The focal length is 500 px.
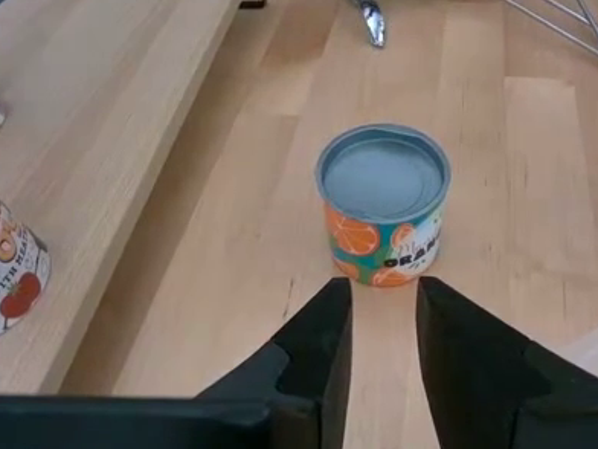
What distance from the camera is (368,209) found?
23.1 cm

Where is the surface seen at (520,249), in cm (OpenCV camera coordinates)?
(12.3, 1.4, 26.5)

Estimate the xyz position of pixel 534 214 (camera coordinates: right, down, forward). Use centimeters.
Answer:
(13.7, -0.6, 27.7)

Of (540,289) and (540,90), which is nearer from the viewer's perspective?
(540,289)

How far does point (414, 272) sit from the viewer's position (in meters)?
0.254

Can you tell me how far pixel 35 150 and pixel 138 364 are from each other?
0.461ft

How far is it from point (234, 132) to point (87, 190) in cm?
11.4

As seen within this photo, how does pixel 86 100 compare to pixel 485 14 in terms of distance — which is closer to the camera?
pixel 86 100

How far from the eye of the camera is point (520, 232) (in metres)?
0.271

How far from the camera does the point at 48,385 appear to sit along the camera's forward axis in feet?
0.697

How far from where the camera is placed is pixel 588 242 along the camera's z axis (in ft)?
0.857

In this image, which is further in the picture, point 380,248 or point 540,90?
point 540,90

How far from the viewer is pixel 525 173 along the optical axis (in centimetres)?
29.6

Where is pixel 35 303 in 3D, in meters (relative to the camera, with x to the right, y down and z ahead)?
(-0.118, 0.035, 0.232)

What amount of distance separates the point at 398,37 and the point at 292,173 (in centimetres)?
16.7

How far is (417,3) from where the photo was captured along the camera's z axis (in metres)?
0.423

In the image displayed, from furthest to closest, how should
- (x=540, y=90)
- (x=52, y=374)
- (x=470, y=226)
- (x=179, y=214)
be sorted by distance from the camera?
(x=540, y=90), (x=179, y=214), (x=470, y=226), (x=52, y=374)

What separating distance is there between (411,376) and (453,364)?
0.538 ft

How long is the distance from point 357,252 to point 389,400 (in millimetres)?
70

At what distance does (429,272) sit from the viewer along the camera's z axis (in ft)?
0.866

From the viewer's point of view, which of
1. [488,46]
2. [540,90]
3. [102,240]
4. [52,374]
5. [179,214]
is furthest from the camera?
[488,46]

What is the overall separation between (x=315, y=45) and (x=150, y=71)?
0.140m

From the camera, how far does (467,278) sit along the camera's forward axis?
0.259 meters
